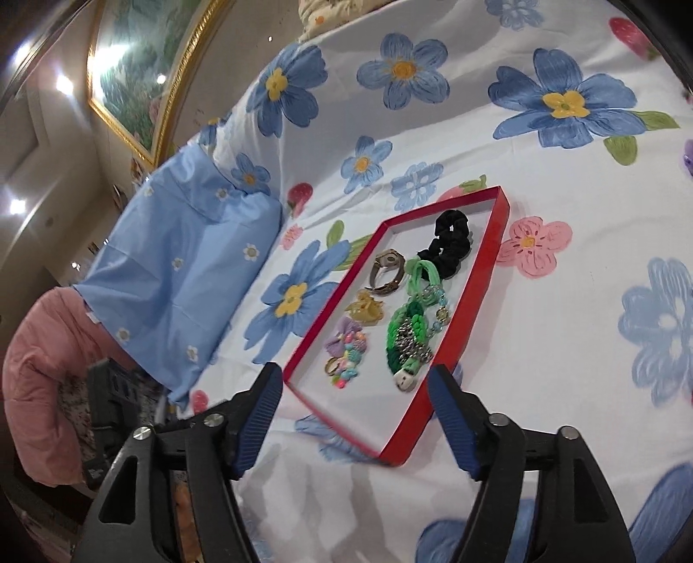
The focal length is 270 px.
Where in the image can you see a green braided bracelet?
[405,336]

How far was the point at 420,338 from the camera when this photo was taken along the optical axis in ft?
0.714

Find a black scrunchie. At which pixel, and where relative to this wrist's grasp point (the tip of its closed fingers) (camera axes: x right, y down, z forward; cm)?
[451,244], offset (10.3, -9.3, 13.5)

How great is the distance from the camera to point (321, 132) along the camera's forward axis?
1.700ft

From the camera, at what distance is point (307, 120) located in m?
0.503

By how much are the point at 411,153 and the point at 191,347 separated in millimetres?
672

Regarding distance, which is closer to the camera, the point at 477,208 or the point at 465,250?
the point at 465,250

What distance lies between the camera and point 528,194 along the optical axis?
0.231 metres

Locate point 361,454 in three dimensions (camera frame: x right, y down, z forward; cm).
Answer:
(0.7, 12.4, 18.4)

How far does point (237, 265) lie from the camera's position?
0.670m

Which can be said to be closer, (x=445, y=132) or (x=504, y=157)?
(x=504, y=157)

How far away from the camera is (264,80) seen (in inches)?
18.32

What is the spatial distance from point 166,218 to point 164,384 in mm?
549

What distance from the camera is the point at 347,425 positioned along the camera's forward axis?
0.745 ft

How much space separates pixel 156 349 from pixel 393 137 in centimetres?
82.7

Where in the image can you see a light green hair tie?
(416, 271)

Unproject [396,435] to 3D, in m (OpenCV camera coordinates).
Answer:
(0.029, 0.089, 0.155)

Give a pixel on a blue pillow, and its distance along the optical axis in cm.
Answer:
(182,277), 72.4 cm

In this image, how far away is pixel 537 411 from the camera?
124 mm

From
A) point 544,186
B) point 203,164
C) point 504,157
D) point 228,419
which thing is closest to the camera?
point 228,419

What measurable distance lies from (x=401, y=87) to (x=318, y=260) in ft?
1.243
